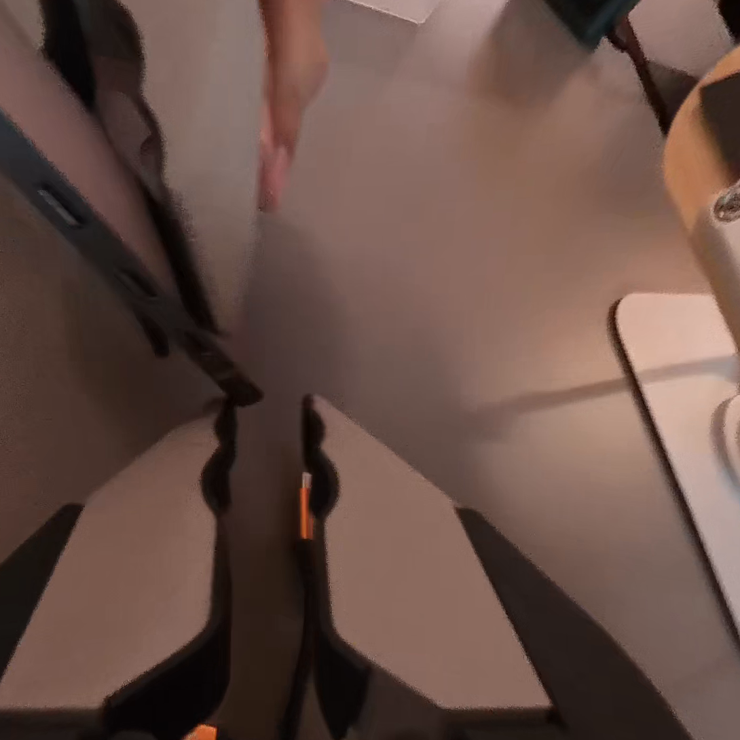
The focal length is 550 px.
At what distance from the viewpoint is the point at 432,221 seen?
0.324 metres

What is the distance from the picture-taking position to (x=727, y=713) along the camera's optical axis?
0.274m

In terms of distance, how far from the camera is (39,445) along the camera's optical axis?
6.65 inches

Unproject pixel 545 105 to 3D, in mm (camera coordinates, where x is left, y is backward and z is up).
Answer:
(-109, -434, 173)

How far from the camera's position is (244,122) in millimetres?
109

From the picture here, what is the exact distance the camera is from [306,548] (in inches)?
7.82

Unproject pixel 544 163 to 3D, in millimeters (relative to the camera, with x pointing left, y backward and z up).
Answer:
(-102, -402, 126)

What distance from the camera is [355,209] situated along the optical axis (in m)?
0.298

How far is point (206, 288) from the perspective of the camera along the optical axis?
0.330ft

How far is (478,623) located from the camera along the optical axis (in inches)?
2.89

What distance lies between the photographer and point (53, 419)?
0.176 meters
